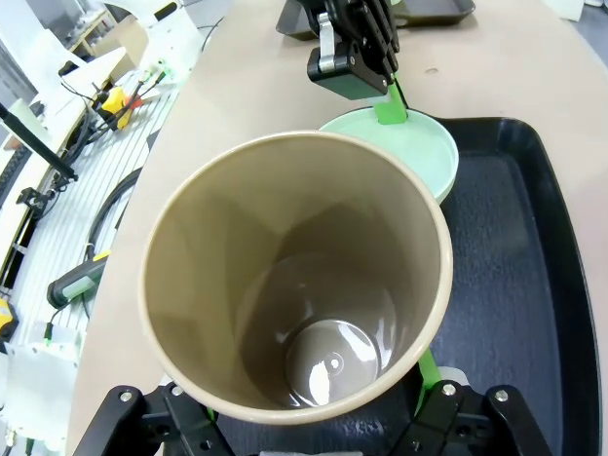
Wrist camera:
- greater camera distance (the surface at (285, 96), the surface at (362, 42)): surface at (285, 96)
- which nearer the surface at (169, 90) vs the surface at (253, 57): surface at (253, 57)
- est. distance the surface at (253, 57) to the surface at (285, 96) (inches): 5.2
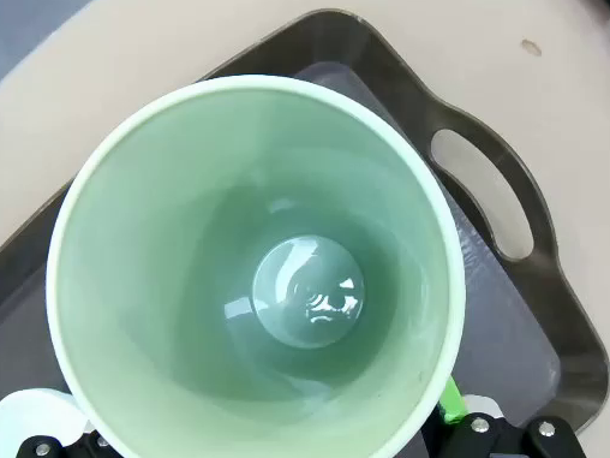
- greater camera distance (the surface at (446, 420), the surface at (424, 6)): surface at (424, 6)
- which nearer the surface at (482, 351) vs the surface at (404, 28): surface at (482, 351)
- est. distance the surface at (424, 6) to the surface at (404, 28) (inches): 1.0
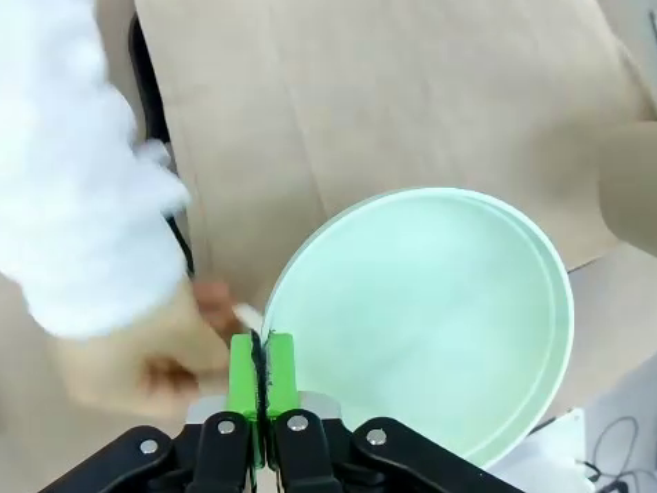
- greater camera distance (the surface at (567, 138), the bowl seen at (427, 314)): surface at (567, 138)
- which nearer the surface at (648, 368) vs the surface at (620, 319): surface at (620, 319)
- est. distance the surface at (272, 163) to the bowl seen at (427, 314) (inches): 8.1
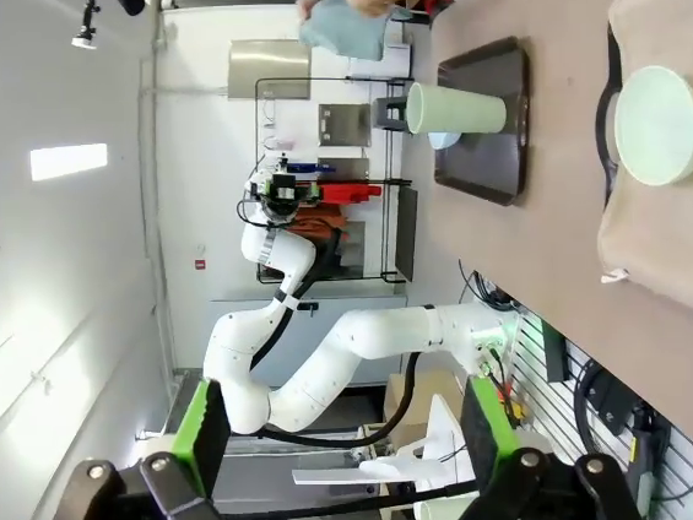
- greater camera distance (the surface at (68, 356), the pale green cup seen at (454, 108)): surface at (68, 356)
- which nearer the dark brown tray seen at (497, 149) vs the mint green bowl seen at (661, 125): mint green bowl
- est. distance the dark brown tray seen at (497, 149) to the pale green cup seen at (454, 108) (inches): 5.1
